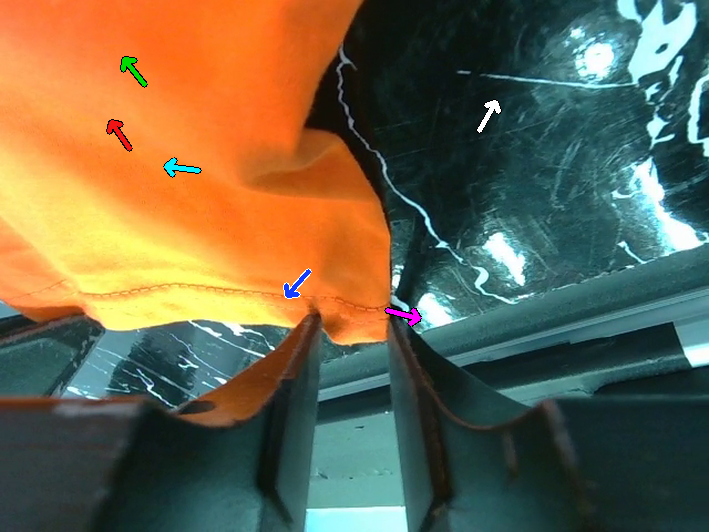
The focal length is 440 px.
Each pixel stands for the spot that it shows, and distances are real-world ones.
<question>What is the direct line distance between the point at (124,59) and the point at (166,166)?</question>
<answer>3.1 cm</answer>
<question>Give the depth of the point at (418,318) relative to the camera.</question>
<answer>14.6 cm</answer>
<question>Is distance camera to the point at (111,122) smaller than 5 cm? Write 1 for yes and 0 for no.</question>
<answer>0</answer>
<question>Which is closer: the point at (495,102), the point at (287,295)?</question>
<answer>the point at (495,102)</answer>
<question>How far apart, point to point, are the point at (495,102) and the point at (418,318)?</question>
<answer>7.7 cm</answer>
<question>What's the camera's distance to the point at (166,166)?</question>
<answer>11.2 cm</answer>
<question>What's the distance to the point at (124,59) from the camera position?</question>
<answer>8.5 cm</answer>
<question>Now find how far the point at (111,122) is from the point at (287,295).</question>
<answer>6.8 cm</answer>
